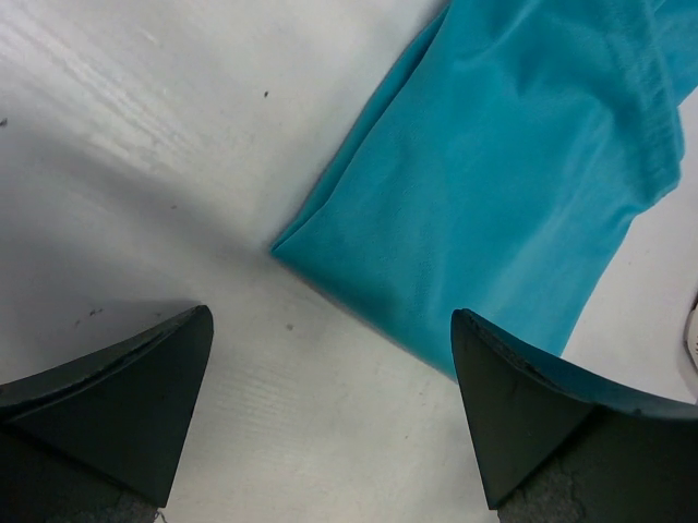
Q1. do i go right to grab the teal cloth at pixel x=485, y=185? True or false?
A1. True.

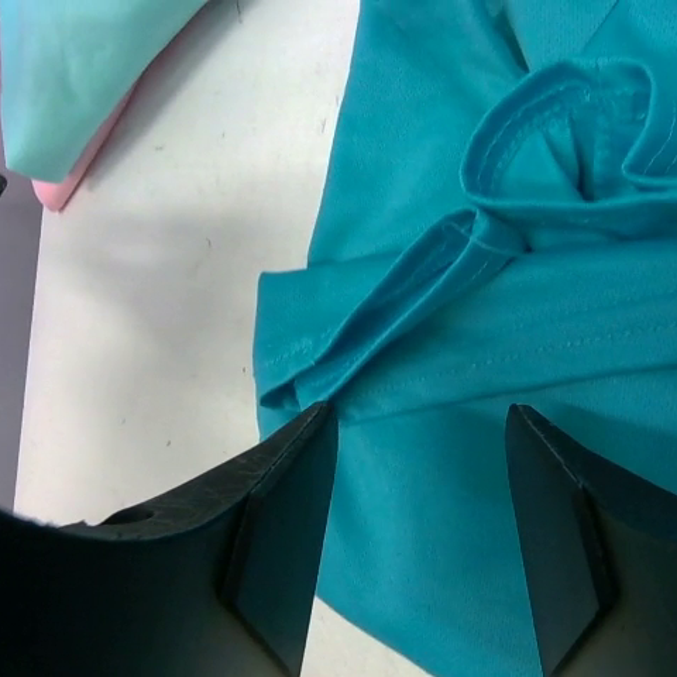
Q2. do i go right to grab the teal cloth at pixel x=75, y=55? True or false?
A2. False.

